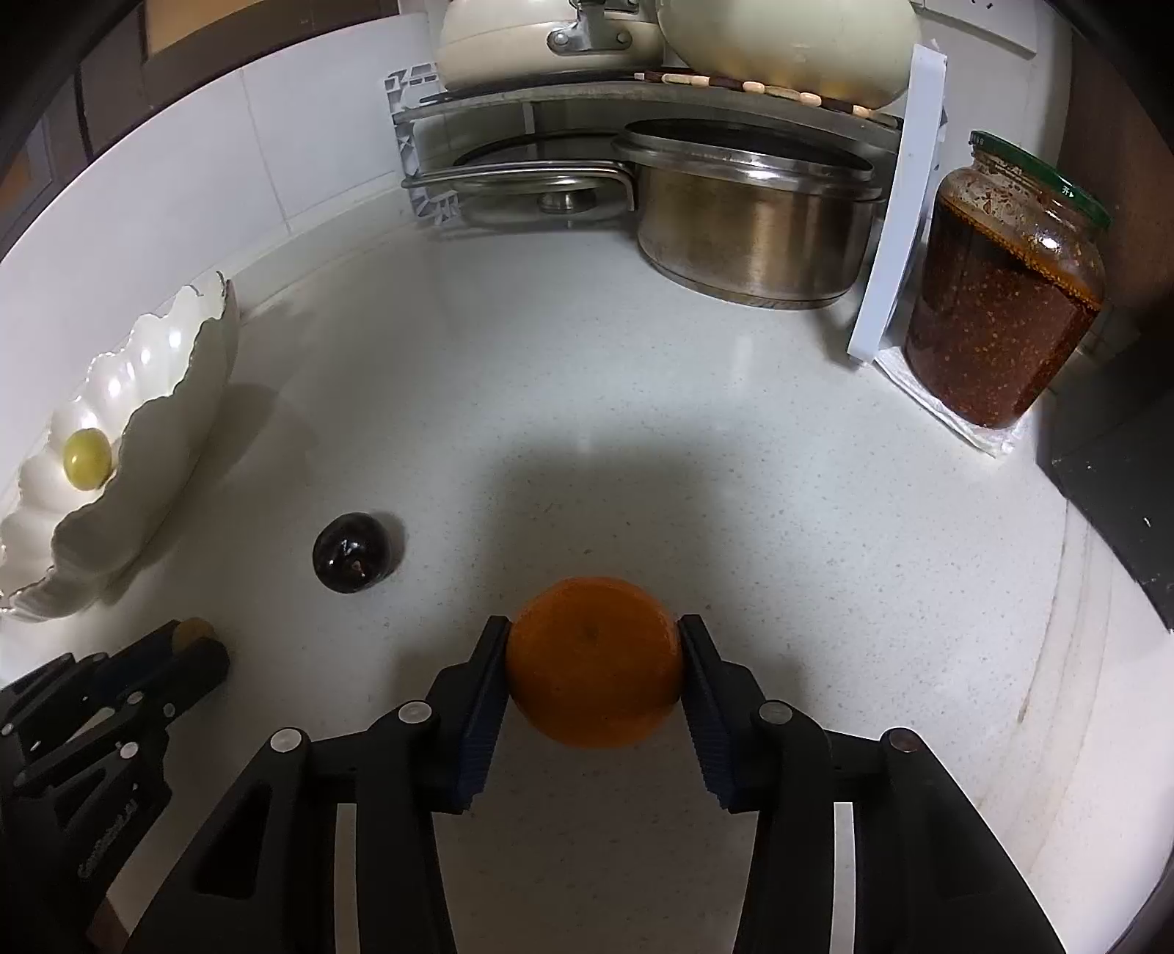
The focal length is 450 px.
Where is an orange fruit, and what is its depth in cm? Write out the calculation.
Position in the image: (593, 650)
Endpoints: (505, 662), (682, 662)
Size in the image = 682 - 505 = 177 px
Actual size ~ 4.1 cm
Distance = focal length * actual size / size in the image = 450 * 4.1 / 177 = 10.4 cm
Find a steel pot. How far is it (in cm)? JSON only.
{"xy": [748, 213], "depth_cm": 18.7}
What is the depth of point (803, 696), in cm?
11.6
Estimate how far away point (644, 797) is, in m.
0.104
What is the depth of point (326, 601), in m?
0.142
